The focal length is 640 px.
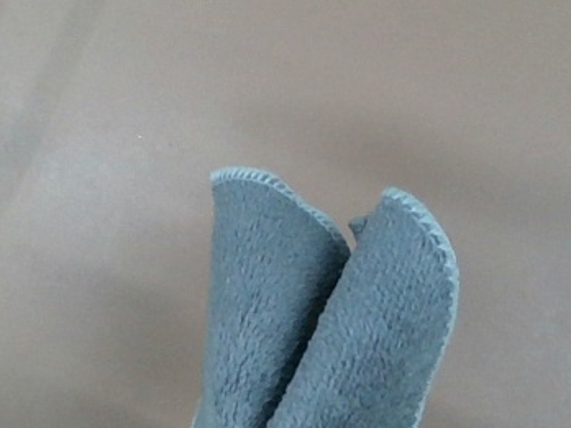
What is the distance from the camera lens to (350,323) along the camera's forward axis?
148 mm

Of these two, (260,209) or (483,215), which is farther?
(483,215)

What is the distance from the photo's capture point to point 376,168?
1.736 feet

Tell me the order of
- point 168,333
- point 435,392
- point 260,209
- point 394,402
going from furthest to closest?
point 168,333 → point 435,392 → point 260,209 → point 394,402

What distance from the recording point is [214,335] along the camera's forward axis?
165 mm

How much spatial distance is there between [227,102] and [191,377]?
235 mm

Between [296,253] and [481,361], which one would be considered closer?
[296,253]

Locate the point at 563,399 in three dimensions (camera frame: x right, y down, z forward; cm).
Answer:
(21.2, 14.1, 46.8)

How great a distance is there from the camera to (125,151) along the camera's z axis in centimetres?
55.9

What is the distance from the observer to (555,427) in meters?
0.463

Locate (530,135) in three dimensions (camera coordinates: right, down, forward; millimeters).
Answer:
(199, -63, 521)

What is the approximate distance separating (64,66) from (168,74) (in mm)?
97

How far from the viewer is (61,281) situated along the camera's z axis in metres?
0.536

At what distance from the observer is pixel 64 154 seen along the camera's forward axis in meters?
0.565

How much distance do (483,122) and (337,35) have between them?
145mm

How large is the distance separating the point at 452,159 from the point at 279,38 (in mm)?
182

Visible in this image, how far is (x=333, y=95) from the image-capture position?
1.802 feet

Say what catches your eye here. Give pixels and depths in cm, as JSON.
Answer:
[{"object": "towel", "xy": [320, 364], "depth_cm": 14.6}]
